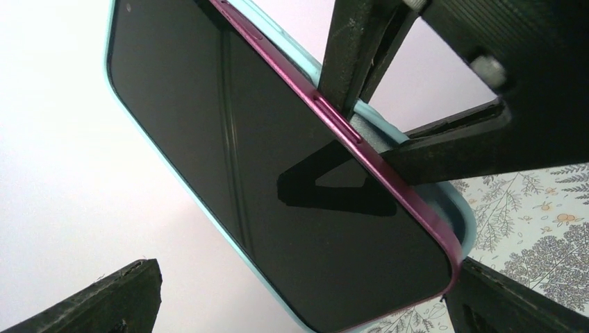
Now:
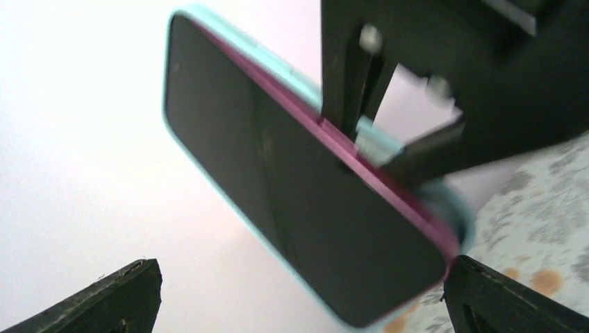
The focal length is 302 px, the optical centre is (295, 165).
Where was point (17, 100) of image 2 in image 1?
out of view
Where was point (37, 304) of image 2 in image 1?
out of view
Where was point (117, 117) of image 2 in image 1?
[23, 94]
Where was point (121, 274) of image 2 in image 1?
on the gripper
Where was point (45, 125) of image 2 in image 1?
out of view
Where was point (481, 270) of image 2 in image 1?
on the gripper
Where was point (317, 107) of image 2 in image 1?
moved
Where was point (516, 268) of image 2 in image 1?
hidden
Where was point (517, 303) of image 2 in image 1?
on the gripper
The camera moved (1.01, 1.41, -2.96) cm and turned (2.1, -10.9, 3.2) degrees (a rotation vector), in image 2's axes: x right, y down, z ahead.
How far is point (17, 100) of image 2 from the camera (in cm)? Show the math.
In image 1: out of view, so can't triangulate
Estimated depth ≈ 34.0 cm
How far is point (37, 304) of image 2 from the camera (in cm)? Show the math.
In image 1: out of view, so can't triangulate
Estimated depth ≈ 37.3 cm
